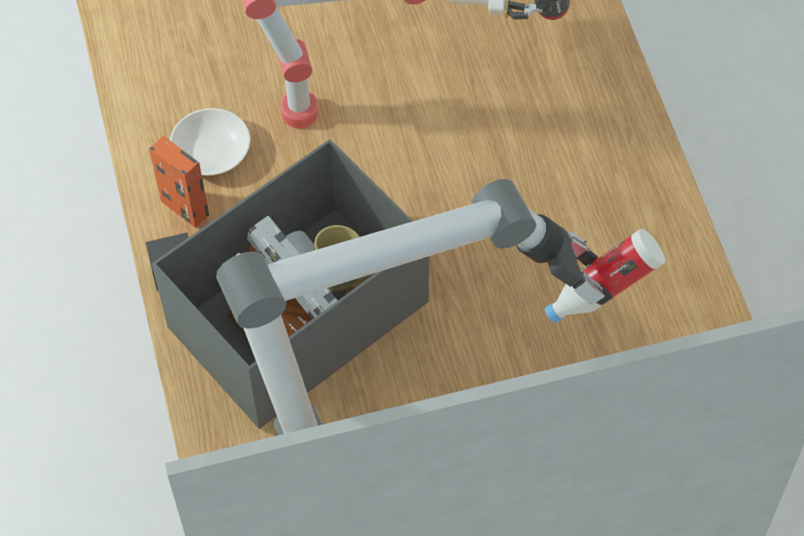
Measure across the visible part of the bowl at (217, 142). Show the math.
True size ≈ 13.3 cm
Edges: (190, 113), (237, 163)
Apparent size = √((237 - 190)² + (163 - 113)²) = 69 px
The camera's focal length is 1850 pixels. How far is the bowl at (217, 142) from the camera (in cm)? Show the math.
Distance = focal length · true size / apparent size = 1850 · 13.3 / 69 = 356.6 cm
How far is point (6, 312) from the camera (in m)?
4.004
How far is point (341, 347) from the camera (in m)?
3.133
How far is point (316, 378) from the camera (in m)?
3.151
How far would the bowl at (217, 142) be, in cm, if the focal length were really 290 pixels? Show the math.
Distance = focal length · true size / apparent size = 290 · 13.3 / 69 = 55.9 cm
